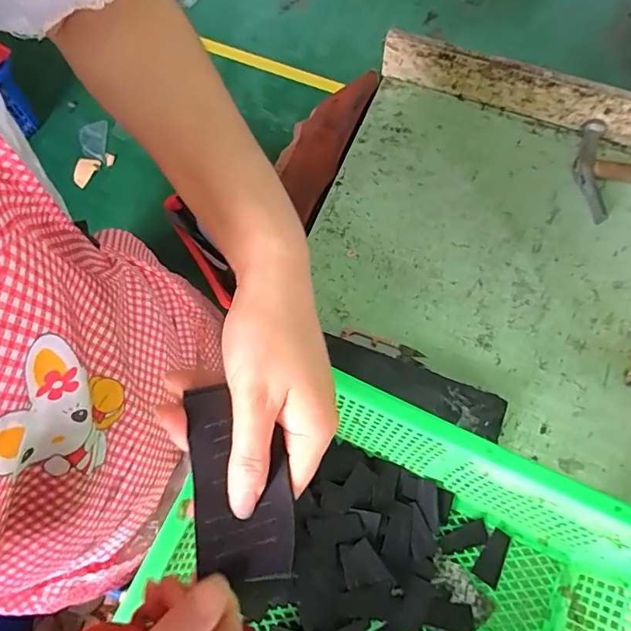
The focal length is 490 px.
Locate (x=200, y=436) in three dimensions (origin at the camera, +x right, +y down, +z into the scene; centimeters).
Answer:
(-5.8, 6.0, 24.4)

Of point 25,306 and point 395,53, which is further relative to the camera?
point 395,53

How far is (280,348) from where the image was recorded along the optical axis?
0.222m

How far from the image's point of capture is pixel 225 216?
240mm

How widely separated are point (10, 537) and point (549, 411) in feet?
1.751

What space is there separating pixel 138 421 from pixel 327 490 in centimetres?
23.7

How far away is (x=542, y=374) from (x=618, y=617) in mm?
243

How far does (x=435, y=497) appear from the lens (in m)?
0.507

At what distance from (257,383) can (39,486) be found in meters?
0.154

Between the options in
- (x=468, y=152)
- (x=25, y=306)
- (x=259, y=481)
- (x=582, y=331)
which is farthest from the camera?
(x=468, y=152)

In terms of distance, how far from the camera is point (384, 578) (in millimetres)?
477

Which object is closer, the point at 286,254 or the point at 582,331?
the point at 286,254

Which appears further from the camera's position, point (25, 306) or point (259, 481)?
point (259, 481)

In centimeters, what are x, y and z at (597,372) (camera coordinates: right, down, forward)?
(33.2, 6.7, 58.9)

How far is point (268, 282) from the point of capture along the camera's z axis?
0.226 meters

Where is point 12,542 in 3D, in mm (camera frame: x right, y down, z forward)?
(-178, 133, 285)

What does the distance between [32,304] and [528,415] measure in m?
0.532

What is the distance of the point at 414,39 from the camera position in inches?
25.97

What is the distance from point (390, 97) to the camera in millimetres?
721

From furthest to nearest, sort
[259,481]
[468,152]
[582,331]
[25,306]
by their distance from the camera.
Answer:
[468,152] > [582,331] > [259,481] > [25,306]

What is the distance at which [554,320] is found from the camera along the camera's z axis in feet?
1.990

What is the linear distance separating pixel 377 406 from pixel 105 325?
23.6cm

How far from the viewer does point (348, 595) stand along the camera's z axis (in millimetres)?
466
